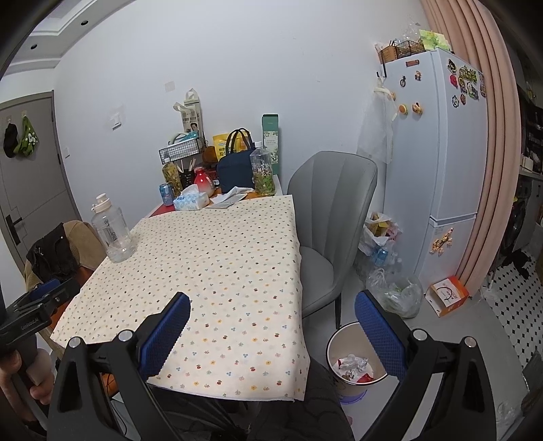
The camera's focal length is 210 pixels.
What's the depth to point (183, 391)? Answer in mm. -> around 232 millimeters
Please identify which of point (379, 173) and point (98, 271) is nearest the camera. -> point (98, 271)
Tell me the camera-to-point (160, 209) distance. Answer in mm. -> around 977 millimeters
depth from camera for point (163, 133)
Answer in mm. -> around 1108 millimeters
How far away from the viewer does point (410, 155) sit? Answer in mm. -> around 901 millimeters
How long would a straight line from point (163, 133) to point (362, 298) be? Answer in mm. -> around 1427 millimeters
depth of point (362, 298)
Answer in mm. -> around 102 millimeters
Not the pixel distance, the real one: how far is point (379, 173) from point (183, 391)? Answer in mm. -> around 1482 millimeters
